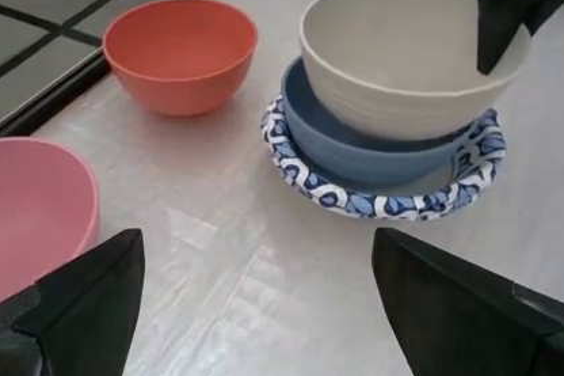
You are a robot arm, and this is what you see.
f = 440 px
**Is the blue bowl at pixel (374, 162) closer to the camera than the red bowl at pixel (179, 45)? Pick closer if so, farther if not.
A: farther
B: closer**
B

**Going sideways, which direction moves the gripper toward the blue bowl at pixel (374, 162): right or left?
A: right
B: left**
A

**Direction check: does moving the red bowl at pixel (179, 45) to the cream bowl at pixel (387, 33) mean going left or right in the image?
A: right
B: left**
A

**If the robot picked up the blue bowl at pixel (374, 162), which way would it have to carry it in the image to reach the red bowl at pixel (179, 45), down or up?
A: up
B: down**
A

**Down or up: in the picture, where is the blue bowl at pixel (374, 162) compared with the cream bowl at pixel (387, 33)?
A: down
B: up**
A

